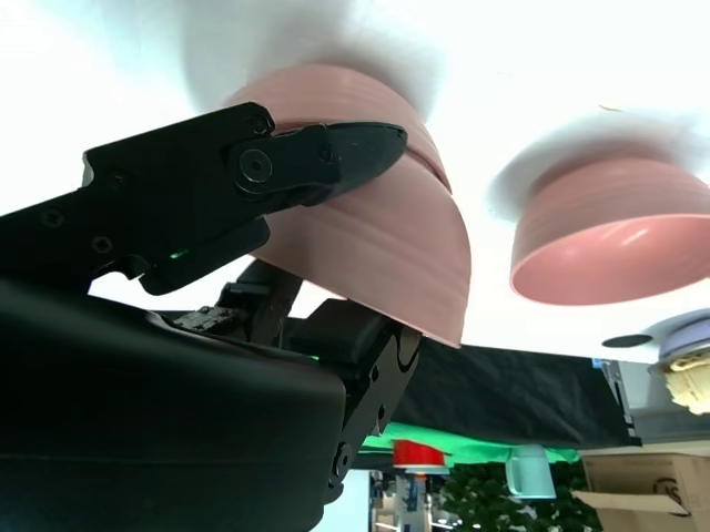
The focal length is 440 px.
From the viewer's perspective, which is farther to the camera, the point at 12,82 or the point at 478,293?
the point at 478,293

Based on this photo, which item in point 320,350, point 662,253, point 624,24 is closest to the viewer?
point 320,350

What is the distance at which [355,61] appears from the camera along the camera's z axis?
0.638 feet

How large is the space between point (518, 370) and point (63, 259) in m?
0.842

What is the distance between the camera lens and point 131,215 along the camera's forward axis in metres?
0.073

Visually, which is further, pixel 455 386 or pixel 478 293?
pixel 455 386

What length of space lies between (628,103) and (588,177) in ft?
0.128

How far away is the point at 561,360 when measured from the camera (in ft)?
2.765

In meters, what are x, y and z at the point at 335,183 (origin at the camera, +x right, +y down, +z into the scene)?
(-0.005, -0.020, 0.105)

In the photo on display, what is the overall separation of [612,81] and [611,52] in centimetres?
1.7

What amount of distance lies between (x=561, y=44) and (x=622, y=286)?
0.172 metres

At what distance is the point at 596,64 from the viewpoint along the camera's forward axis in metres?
0.194

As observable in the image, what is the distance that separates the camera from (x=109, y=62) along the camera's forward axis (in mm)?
196

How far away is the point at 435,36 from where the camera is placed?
0.598ft

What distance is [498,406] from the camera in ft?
2.574

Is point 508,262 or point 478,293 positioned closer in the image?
point 508,262

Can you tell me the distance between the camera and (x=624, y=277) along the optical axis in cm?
28.6

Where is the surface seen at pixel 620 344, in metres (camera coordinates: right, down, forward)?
(0.342, 0.098, 0.564)

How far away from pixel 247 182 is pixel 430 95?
151mm

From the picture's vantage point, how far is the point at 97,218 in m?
0.070

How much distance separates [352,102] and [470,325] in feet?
1.316

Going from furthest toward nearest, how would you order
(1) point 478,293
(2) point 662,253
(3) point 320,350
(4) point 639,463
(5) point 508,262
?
(4) point 639,463 > (1) point 478,293 > (5) point 508,262 > (2) point 662,253 > (3) point 320,350

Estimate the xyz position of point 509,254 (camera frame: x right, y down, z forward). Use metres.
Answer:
(0.123, -0.012, 0.355)
